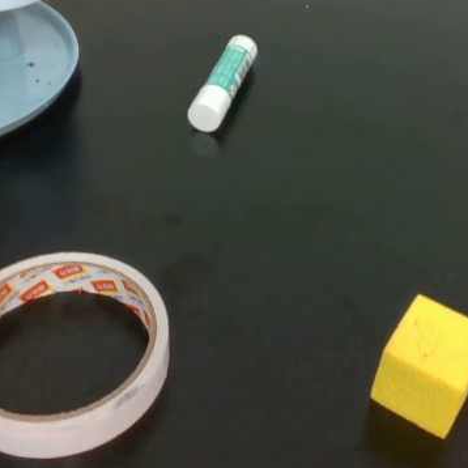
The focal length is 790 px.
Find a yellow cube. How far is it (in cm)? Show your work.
Pixel: (432, 366)
Endpoints: (402, 419), (456, 311)
Span in pixels = sqrt((456 - 402)^2 + (419 - 311)^2) = 121 px
Real span ≈ 5.3 cm
Distance = focal length * real span / span in pixels = 790 * 5.3 / 121 = 34.6 cm
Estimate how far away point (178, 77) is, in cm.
53.6
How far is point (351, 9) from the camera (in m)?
0.625
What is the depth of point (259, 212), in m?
0.446
